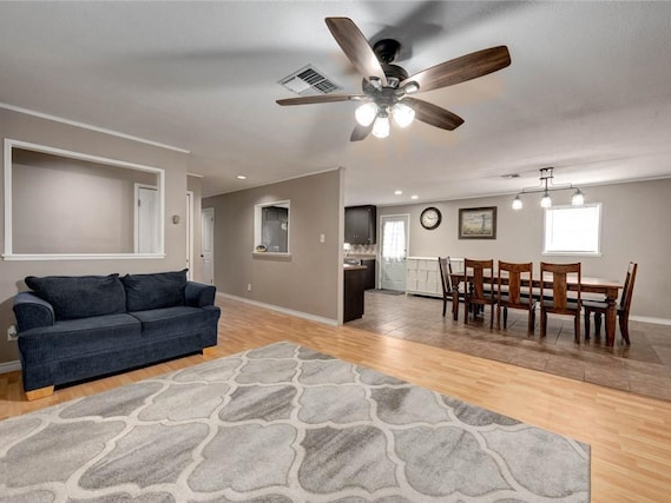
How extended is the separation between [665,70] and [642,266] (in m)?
4.48

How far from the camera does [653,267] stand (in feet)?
15.6

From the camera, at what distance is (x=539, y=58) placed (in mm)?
1818

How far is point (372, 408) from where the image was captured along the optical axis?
7.40 feet

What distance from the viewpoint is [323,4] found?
4.86 feet

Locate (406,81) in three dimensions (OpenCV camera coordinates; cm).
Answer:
(39, -92, 162)

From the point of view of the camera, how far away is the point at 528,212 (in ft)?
19.9

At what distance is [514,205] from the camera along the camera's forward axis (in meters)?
4.99

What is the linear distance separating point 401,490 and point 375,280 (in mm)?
7263

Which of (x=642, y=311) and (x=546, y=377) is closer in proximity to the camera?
(x=546, y=377)

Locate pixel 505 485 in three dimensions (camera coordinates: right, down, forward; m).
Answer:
(0.87, 1.19, 1.51)

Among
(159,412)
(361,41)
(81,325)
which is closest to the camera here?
(361,41)

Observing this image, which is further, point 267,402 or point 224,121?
point 224,121

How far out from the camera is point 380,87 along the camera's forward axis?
172 cm

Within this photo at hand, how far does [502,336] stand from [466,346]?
80 centimetres

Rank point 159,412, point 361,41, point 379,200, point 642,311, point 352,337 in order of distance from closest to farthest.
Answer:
point 361,41, point 159,412, point 352,337, point 642,311, point 379,200

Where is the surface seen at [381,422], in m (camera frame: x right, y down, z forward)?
(0.32, 1.18, 2.07)

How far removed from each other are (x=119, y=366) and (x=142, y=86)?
7.83ft

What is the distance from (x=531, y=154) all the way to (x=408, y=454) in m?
3.71

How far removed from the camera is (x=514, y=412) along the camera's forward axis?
7.20ft

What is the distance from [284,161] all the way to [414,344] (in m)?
3.06

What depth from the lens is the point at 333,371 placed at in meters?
2.92

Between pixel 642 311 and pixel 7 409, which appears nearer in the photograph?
pixel 7 409
